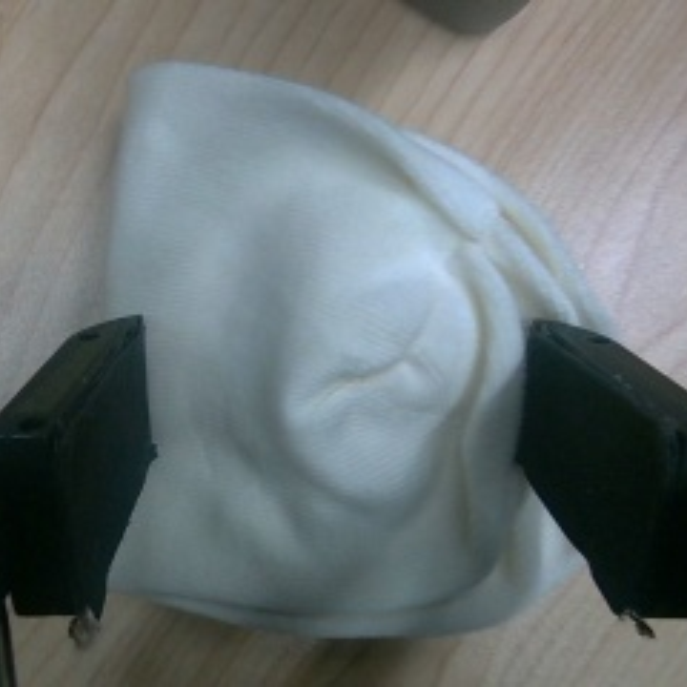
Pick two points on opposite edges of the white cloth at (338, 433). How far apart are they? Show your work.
Physical size ≈ 8.0 cm
Edge pixels: (314, 635), (376, 117)
Apparent size = sqrt((376 - 314)^2 + (635 - 117)^2) = 522 px
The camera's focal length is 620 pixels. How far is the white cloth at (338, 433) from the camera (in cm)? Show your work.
Depth = focal length * physical size / apparent size = 620 * 8.0 / 522 = 9.5 cm
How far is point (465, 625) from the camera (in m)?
0.096
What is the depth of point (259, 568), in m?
0.096
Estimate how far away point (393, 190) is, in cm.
9.5
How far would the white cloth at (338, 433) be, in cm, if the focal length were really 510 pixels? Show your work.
Depth = focal length * physical size / apparent size = 510 * 8.0 / 522 = 7.8 cm
